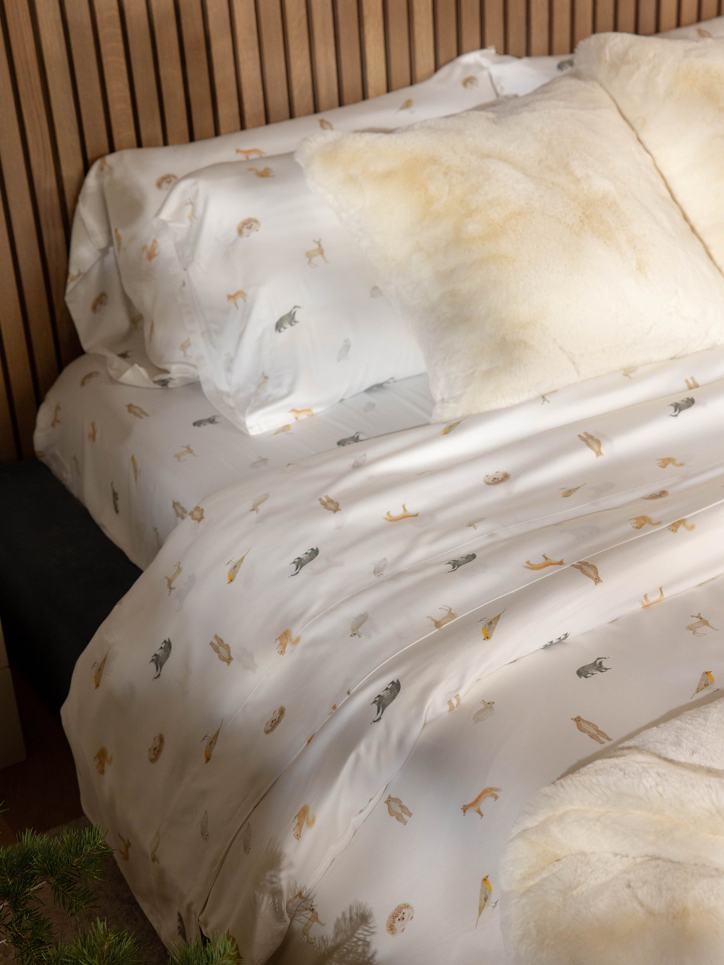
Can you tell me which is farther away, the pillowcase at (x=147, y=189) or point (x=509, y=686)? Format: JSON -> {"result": "pillowcase at (x=147, y=189)"}
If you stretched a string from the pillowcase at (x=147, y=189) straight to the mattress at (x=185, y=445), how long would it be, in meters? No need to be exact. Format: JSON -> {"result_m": 0.47}
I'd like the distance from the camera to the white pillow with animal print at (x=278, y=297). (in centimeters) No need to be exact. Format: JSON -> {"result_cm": 220}
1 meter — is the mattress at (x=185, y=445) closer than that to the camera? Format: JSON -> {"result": false}
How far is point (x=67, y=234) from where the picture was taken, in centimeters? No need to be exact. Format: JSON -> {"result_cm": 243}
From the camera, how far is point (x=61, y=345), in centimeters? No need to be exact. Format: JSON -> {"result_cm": 250}
